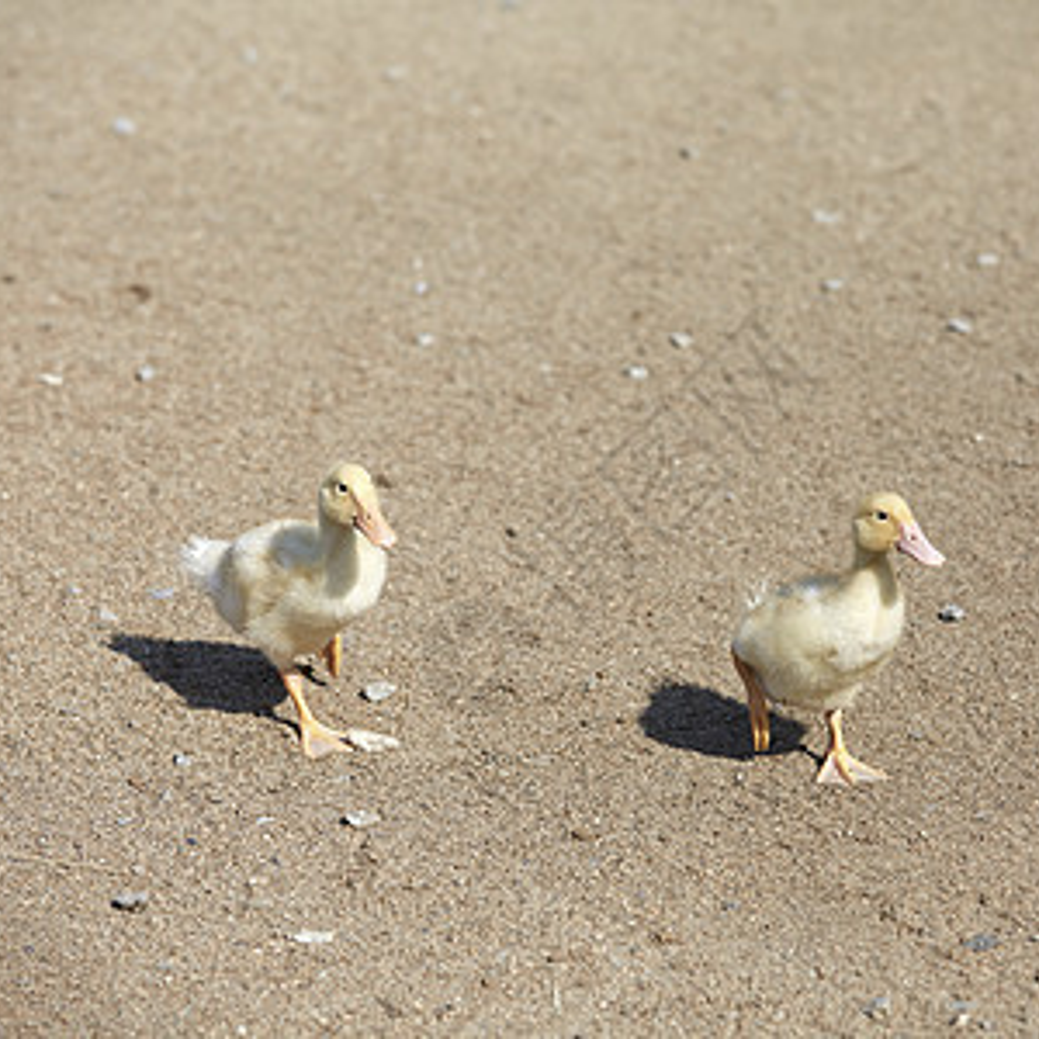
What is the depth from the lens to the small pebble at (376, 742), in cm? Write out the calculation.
Opposite edges: (345, 736), (399, 746)
True size across the line of sight ≈ 20.3 cm
Size in the image = √((399 - 345)² + (746 - 736)²) = 55 px
Focal length ≈ 1660 px
Distance from the camera = focal length × true size / size in the image = 1660 × 20.3 / 55 = 612.7 cm
